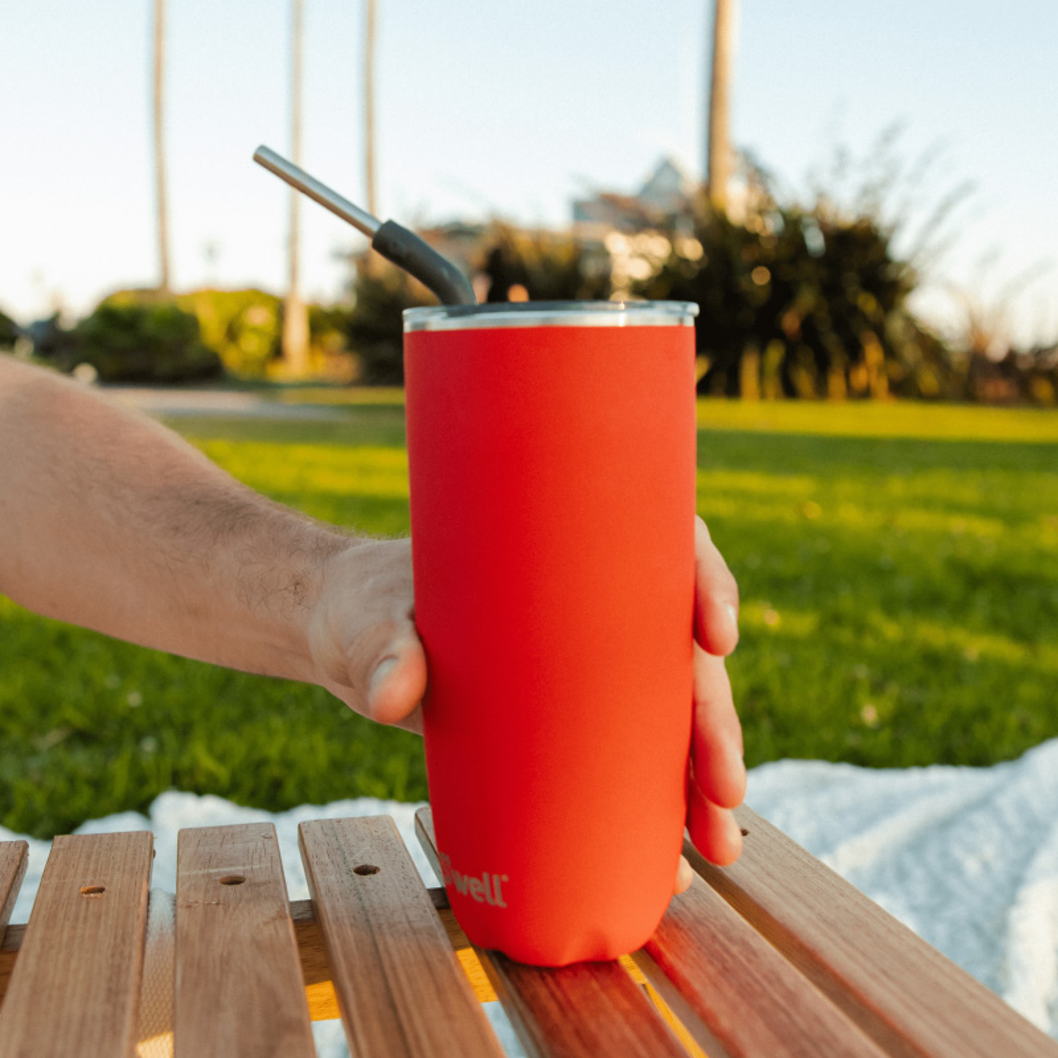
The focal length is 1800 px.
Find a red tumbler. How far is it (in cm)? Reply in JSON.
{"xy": [553, 614], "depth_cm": 48.6}
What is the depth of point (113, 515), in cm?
67.0
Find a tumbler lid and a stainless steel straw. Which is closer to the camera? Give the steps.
Tumbler lid: at (554, 315), depth ≈ 47.2 cm
Stainless steel straw: at (378, 234), depth ≈ 54.2 cm
Compare the depths: 47.2 < 54.2
Closer to the camera: tumbler lid
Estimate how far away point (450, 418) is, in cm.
48.7
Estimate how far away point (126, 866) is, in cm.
60.2
